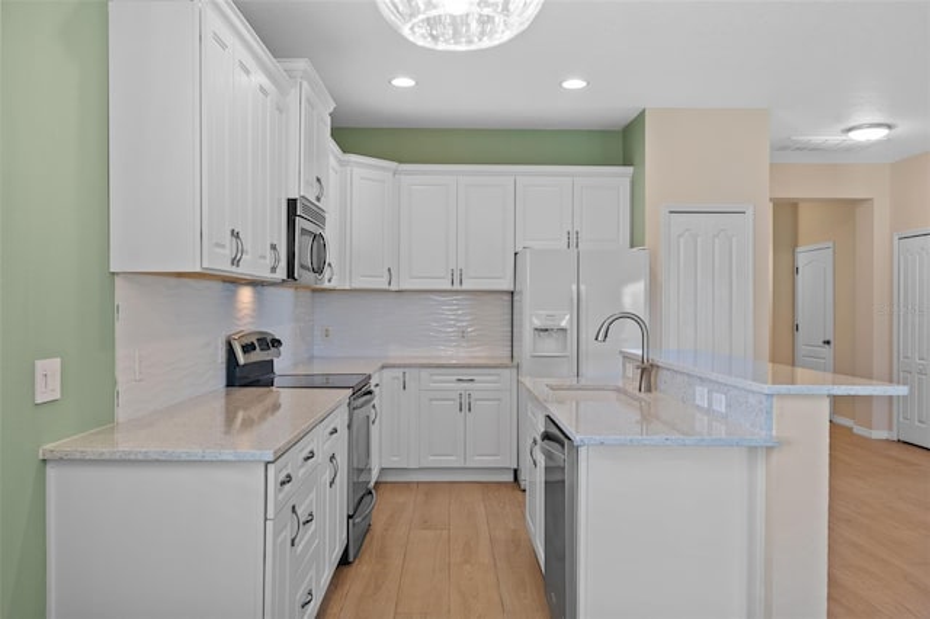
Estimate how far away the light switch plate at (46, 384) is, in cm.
190.7
